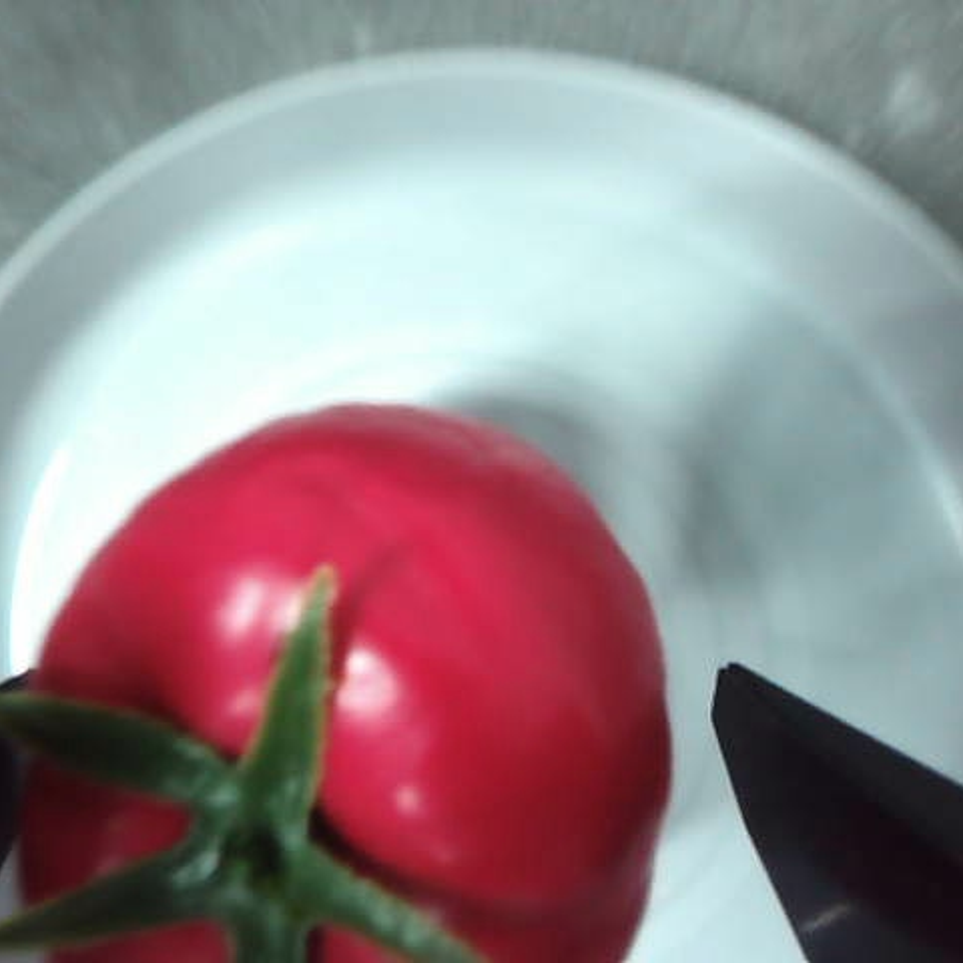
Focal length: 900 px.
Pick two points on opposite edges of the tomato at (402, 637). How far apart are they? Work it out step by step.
Actual size ≈ 6.1 cm
Opposite edges: (157, 491), (665, 795)
Size in pixels = √((665 - 157)² + (795 - 491)²) = 592 px
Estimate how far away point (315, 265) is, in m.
0.15
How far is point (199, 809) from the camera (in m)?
0.08
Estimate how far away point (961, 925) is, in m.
0.08
